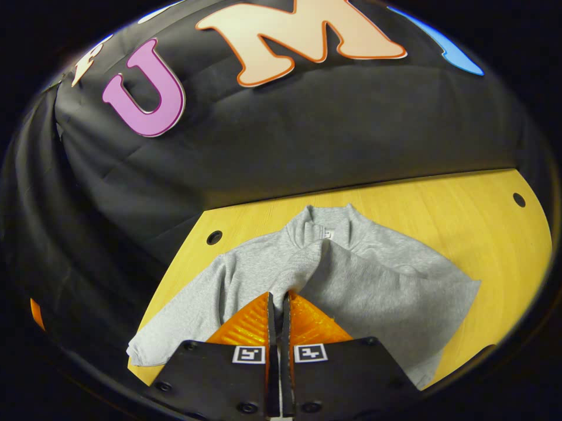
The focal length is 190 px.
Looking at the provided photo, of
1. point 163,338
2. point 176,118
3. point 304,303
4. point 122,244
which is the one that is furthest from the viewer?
point 122,244

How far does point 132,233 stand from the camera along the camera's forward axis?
574mm

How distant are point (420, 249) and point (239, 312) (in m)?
0.26

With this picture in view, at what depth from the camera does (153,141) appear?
37.0 cm

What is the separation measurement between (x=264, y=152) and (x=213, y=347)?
407mm

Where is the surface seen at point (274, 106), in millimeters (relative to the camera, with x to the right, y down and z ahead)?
(-11, -233, 314)

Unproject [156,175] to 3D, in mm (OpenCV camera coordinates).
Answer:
(-357, -116, 445)

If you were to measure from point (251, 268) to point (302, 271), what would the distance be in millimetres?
204

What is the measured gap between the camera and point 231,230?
18.26 inches

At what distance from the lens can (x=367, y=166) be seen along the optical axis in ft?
1.23

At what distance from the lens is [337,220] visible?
34.6cm

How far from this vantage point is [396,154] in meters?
0.33

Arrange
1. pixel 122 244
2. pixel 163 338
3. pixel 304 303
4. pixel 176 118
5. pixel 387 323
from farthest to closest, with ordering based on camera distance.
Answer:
pixel 122 244 → pixel 176 118 → pixel 163 338 → pixel 387 323 → pixel 304 303

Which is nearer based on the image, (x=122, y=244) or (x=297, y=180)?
(x=297, y=180)

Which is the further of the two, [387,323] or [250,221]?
[250,221]

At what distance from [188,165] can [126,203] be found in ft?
0.99

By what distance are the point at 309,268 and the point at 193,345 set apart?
0.12 m

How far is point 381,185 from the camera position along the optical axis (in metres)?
0.39

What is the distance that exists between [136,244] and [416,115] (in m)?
1.04

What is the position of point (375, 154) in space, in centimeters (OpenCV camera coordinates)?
(20.2, -13.8, 34.8)

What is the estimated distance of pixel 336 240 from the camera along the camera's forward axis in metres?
0.31

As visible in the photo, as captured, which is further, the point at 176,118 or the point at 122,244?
the point at 122,244

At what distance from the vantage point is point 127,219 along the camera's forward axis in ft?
1.72
